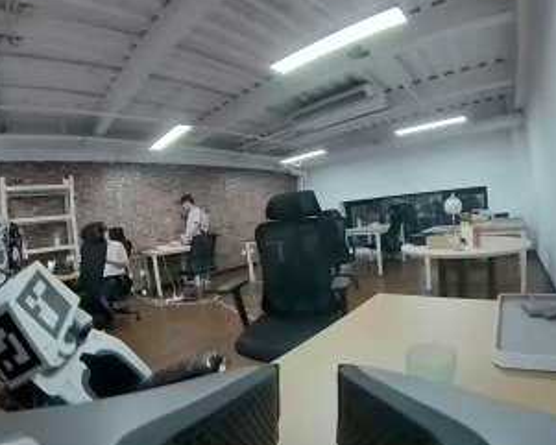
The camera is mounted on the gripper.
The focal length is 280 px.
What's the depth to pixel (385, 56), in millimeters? 2544 millimeters
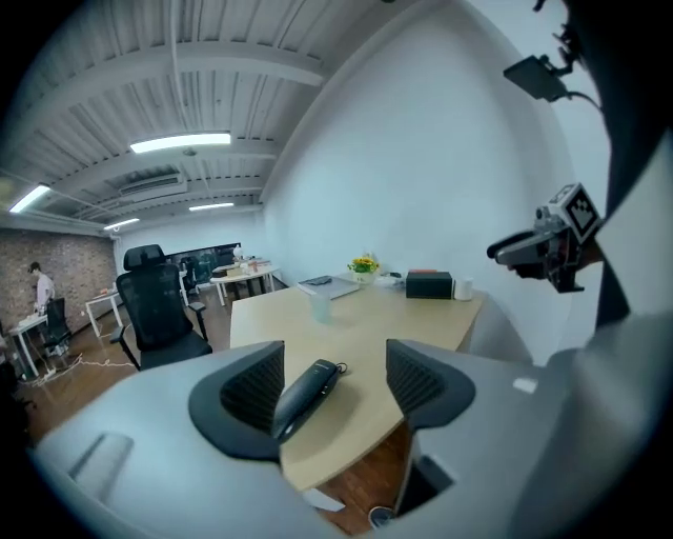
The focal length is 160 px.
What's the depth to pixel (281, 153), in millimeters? 2263 millimeters
